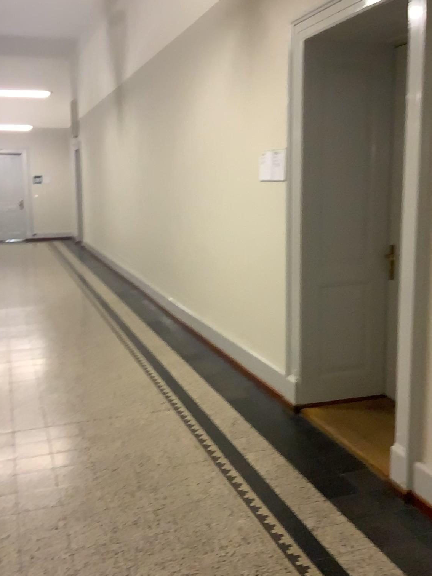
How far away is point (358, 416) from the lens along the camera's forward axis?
3869mm

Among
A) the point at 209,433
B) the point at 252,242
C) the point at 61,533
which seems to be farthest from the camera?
the point at 252,242

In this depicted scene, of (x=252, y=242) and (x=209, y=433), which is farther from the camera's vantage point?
(x=252, y=242)

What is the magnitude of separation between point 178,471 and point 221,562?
80 cm

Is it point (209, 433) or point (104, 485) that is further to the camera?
point (209, 433)

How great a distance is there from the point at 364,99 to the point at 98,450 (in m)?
2.67

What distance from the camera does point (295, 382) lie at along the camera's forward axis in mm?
3980

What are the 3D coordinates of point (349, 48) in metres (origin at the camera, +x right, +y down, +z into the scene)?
(0.83, -1.48, 3.71)

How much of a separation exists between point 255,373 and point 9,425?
69.9 inches

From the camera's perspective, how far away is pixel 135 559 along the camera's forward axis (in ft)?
8.14

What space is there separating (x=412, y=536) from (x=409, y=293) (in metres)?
1.05

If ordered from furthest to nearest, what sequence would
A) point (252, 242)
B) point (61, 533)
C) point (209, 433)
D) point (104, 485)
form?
point (252, 242)
point (209, 433)
point (104, 485)
point (61, 533)

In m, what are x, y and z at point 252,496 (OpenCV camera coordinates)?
(0.17, 1.00, 2.96)

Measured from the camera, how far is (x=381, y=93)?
3.86m

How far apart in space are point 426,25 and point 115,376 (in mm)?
3233

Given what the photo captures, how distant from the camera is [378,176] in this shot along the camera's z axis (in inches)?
156

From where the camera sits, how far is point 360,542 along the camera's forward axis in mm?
2604

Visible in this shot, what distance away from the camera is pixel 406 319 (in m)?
2.83

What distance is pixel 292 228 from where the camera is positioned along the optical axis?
12.6 feet

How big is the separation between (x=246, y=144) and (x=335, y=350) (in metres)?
1.71

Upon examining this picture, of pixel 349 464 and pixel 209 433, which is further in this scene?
pixel 209 433

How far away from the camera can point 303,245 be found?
152 inches

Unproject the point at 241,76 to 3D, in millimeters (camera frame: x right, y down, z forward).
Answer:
(195, -1642, 4677)
